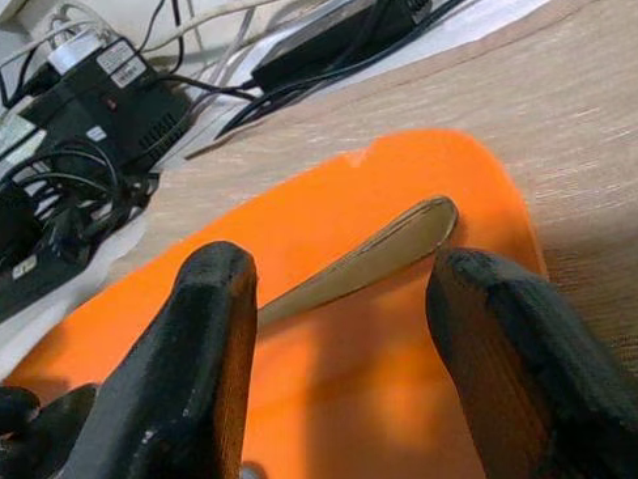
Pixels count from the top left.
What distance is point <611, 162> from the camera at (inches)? 5.4
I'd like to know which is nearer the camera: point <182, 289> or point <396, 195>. point <182, 289>
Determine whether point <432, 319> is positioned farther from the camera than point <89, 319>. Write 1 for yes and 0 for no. 0
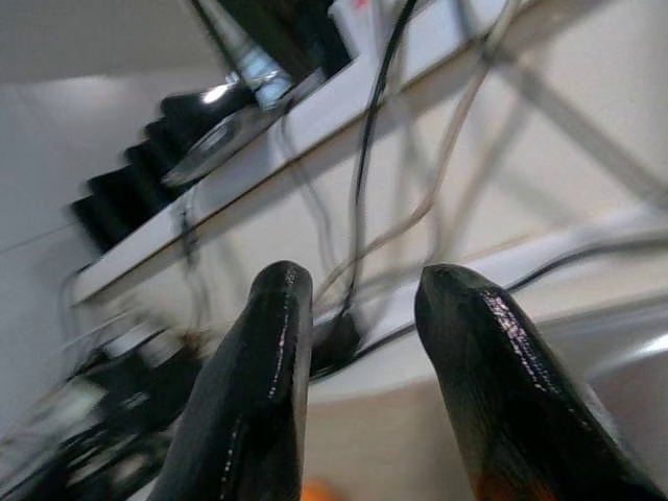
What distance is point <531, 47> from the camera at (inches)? 11.8
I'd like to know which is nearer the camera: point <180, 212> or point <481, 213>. point <481, 213>
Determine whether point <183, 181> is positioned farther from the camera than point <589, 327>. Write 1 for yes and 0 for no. 1
